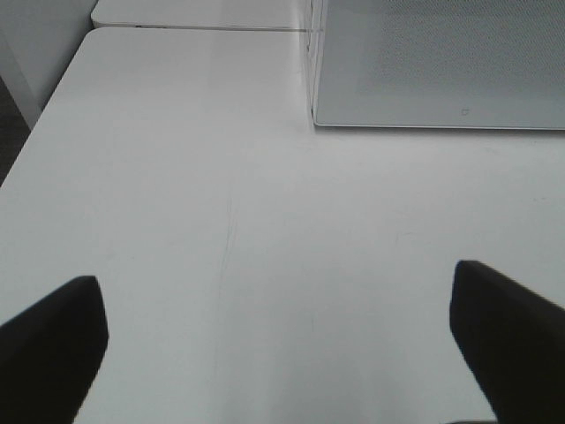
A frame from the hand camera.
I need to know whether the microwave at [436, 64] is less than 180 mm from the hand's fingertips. no
